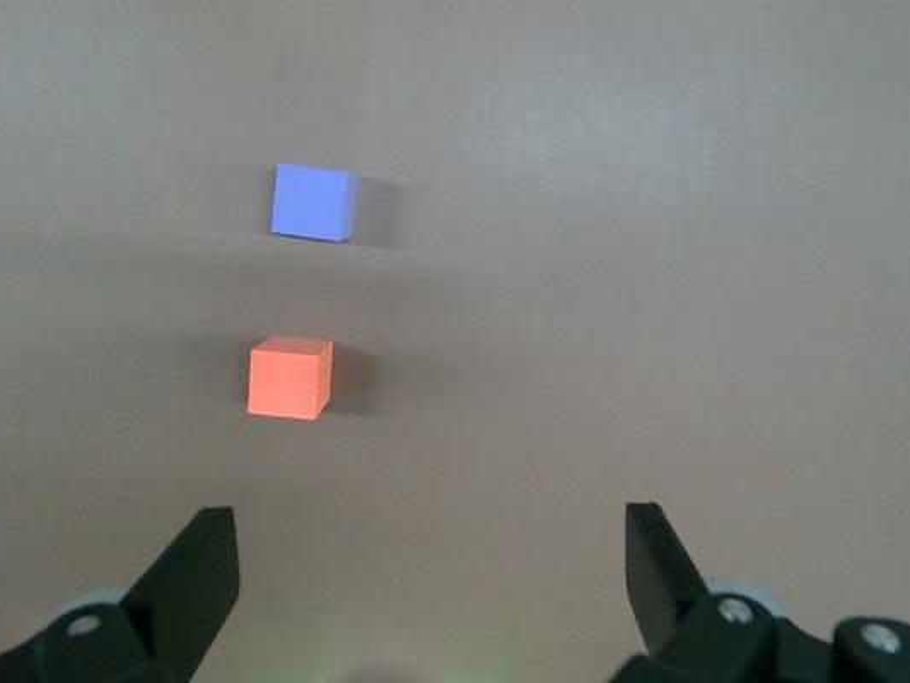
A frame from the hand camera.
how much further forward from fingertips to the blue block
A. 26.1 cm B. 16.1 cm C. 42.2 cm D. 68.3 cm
C
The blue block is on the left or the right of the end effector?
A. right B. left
B
